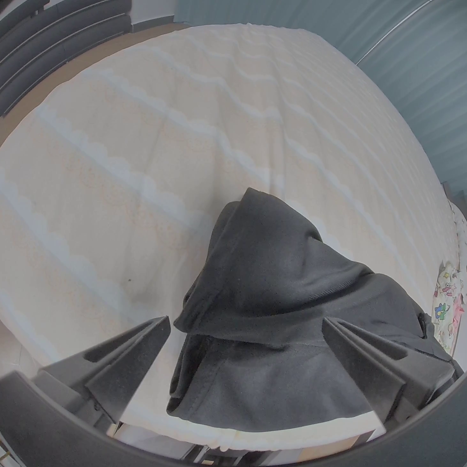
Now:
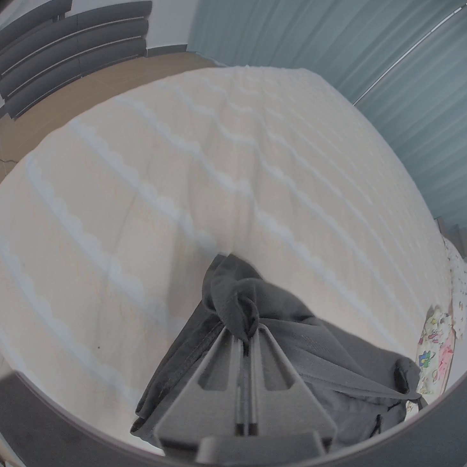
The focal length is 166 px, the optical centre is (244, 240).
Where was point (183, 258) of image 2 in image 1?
[223, 173]
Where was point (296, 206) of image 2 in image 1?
[320, 138]
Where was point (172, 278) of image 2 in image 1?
[214, 192]
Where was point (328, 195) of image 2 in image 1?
[347, 135]
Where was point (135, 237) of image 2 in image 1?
[169, 154]
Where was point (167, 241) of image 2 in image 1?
[205, 158]
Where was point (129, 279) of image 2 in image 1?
[166, 195]
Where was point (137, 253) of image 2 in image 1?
[173, 169]
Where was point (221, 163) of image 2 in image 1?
[246, 95]
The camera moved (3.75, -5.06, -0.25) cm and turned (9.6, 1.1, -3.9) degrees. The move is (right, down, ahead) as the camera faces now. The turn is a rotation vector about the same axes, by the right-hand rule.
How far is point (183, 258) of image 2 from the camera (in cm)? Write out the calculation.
Match in image 1: (223, 173)
Lens distortion: small
Corrected for the turn = (223, 173) rotated by (-9.6, -1.1, 3.9) degrees = (224, 202)
Shift in y = 202 − 258 = -56 px
Pixels from centre = 202 − 240 = -38 px
Depth = (focal length × move down − pixels from centre × move ahead) ÷ shift = (166 × (-5.06) − (-38) × (-0.25)) ÷ (-56) = (-839.96 − 9.5) ÷ (-56) = -849.46 ÷ (-56) = 15.2 cm
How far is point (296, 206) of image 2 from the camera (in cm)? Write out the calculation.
Match in image 1: (320, 138)
Lens distortion: too large to triangulate
Depth by eye ≈ 21.5 cm
